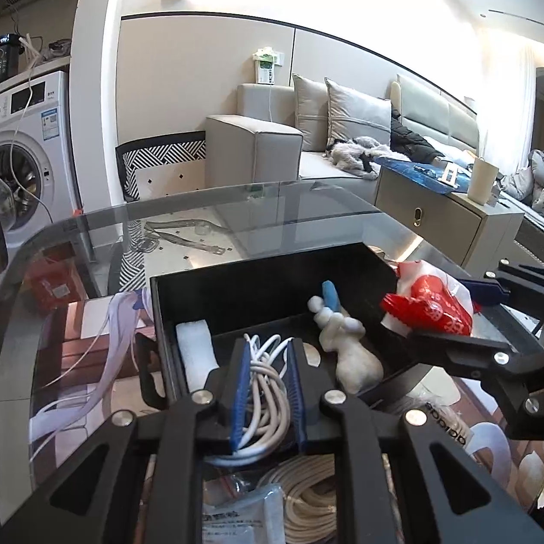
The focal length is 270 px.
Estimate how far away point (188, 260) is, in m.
0.328
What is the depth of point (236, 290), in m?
0.196
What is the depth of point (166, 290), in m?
0.171
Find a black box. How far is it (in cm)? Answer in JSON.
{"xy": [260, 296], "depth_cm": 20.9}
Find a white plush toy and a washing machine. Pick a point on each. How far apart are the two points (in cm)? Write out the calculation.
White plush toy: pixel (358, 369), depth: about 16.9 cm
Washing machine: pixel (59, 183), depth: about 70.5 cm
Gap across the image: about 93.9 cm
Depth gap = 70.5 - 16.9 = 53.6 cm
Straight-line distance = sqrt(gap across the image^2 + depth gap^2) = sqrt(93.9^2 + 53.6^2) = 108.1 cm
